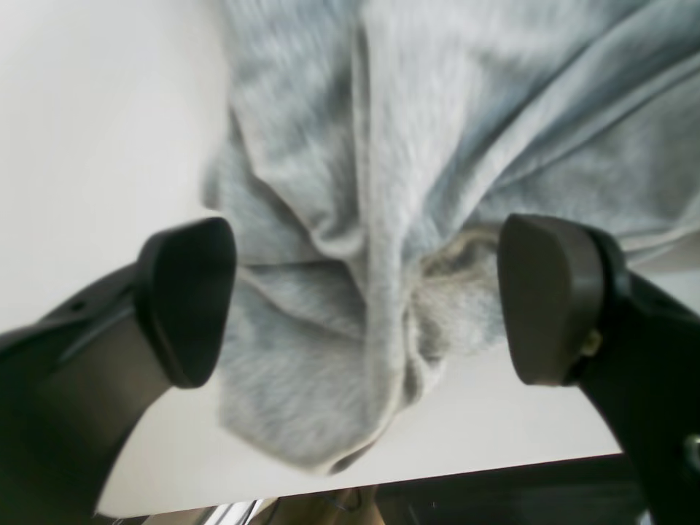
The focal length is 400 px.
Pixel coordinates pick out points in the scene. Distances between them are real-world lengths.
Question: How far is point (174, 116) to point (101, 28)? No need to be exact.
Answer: ~56 mm.

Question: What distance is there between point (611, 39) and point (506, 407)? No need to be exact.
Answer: ~146 mm.

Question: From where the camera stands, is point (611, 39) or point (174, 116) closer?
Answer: Point (611, 39).

